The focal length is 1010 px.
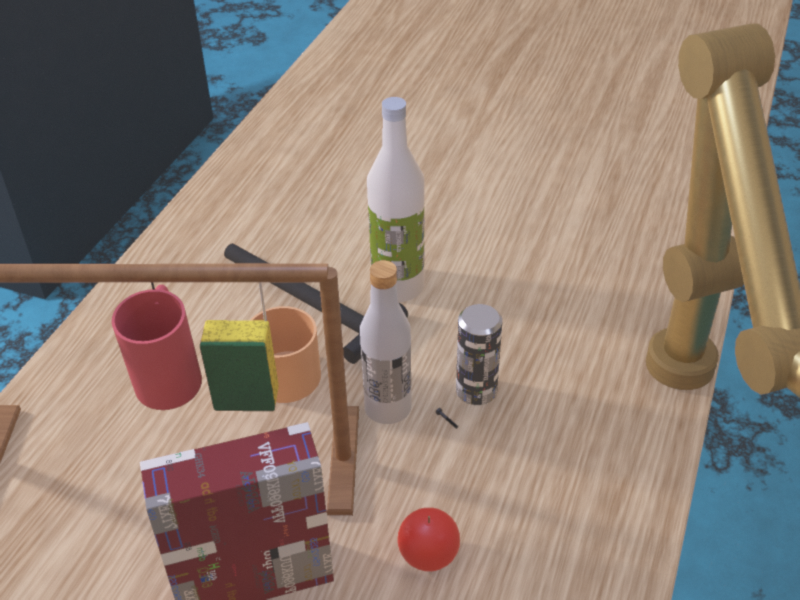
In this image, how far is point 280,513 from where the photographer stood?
3.240 ft

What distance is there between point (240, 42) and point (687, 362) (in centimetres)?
233.8

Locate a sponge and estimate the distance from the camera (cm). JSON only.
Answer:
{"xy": [239, 365], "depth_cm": 105.2}

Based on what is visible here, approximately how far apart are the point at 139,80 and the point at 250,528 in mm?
1774

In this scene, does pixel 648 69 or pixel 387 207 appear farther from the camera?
pixel 648 69

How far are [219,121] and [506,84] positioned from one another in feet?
4.208

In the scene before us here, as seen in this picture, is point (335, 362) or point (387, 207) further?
point (387, 207)

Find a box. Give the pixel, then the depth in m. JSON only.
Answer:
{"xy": [241, 517], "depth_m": 0.974}

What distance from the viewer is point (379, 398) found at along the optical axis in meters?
1.227

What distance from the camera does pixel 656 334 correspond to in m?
1.318

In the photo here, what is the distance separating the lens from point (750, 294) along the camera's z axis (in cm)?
102.2

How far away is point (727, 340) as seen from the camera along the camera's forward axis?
87.56 inches

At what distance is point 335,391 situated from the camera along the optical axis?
1117mm

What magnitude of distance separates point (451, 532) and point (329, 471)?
0.195 metres

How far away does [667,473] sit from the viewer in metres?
1.196

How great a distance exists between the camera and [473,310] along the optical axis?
1212mm

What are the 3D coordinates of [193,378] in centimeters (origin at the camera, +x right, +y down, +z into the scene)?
(-21.7, 8.2, 105.6)

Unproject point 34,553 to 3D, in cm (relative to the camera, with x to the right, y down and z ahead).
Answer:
(-41.0, 28.4, 112.8)

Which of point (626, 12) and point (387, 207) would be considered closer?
point (387, 207)
